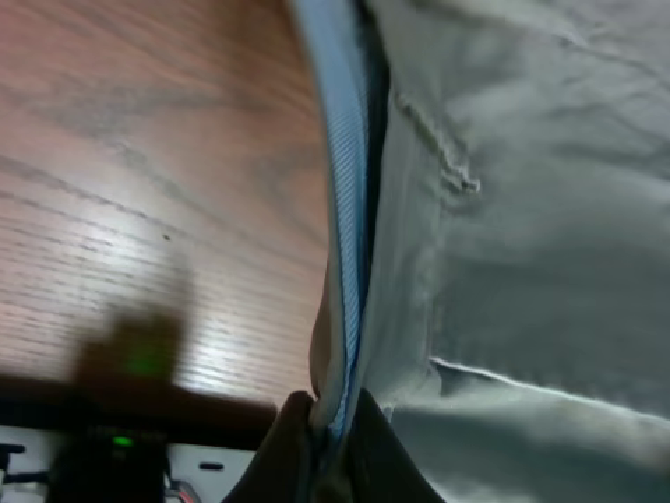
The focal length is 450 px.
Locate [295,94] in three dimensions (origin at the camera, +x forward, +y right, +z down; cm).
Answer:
(25.2, -2.2, -8.7)

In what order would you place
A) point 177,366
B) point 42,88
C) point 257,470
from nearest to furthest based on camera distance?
point 257,470 < point 42,88 < point 177,366

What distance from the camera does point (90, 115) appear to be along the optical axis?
227mm

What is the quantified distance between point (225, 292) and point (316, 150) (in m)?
0.10

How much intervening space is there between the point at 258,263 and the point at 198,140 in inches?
3.14

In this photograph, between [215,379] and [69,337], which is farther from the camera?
[215,379]

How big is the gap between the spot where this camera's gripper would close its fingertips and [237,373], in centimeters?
21.7

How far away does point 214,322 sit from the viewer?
0.28 metres

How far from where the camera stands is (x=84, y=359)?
0.870 ft

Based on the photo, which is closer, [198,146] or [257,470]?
[257,470]

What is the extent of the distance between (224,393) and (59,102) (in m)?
0.20

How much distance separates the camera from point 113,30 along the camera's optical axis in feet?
0.71

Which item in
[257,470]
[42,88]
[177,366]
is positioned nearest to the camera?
[257,470]

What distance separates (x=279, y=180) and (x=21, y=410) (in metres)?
0.20

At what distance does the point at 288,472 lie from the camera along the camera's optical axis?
63 millimetres

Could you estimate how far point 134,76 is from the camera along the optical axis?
22.7 centimetres

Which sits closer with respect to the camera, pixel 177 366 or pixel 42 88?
pixel 42 88

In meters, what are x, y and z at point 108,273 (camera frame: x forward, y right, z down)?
(0.253, -0.128, 0.012)

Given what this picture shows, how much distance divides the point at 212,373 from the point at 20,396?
110 millimetres

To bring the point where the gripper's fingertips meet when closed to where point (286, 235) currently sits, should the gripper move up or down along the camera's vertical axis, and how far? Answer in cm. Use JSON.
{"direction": "up", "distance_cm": 4.4}

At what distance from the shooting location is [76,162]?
9.11 inches

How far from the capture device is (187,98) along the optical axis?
23.7 cm

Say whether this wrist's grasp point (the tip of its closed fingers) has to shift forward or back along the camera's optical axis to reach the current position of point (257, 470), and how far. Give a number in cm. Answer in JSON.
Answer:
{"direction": "back", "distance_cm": 3.1}

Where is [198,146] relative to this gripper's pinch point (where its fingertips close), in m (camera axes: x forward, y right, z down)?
(0.151, -0.072, -0.091)

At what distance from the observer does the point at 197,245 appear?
0.26m

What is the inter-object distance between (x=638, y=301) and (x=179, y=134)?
413 millimetres

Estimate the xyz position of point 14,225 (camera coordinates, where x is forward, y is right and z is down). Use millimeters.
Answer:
(233, -167, -13)
